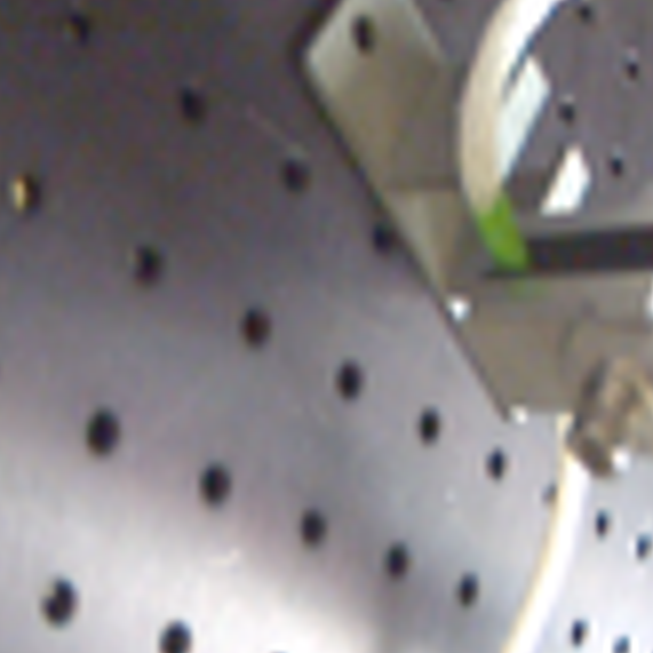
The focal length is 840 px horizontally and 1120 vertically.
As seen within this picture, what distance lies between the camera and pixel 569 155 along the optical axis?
17.4 cm

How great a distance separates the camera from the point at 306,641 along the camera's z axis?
173 millimetres

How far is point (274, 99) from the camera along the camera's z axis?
0.164 metres

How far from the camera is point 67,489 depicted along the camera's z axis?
142 millimetres

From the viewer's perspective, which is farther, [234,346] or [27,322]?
[234,346]

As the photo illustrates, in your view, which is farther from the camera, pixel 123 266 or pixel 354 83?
pixel 354 83

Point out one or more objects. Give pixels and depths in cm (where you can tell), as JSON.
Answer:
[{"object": "bent metal clip", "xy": [410, 91], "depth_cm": 17.9}, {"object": "cable", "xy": [481, 99]}]

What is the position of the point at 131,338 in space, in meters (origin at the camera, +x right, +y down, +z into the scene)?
(-0.035, 0.002, 0.149)

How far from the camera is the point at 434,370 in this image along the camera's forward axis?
7.49 inches

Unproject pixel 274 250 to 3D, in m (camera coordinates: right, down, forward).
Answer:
(-0.010, -0.011, 0.165)

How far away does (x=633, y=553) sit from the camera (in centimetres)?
24.1

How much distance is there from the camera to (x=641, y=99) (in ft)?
0.774

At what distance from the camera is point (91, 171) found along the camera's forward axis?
14.3 centimetres

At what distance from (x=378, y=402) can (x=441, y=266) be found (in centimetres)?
2.7

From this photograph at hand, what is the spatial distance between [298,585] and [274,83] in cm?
7.7

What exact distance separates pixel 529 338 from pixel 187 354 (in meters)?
0.064

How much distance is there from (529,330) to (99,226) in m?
0.075
